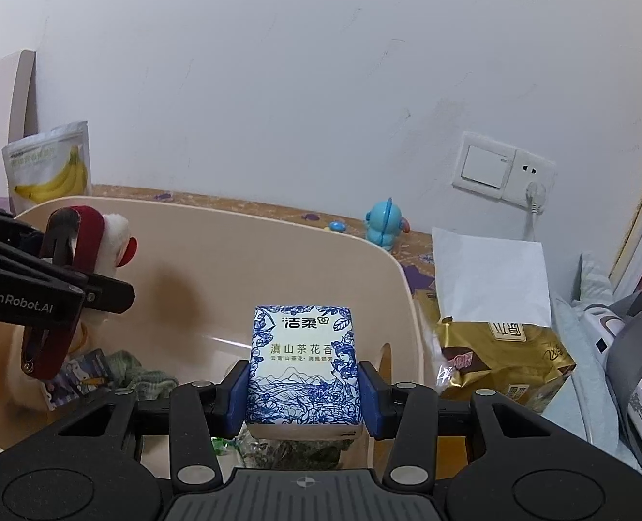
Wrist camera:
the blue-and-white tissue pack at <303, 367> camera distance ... 13.3 cm.
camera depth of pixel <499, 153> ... 49.4 cm.
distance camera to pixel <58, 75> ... 48.3 cm.
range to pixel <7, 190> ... 49.9 cm.
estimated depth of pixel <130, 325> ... 29.3 cm.
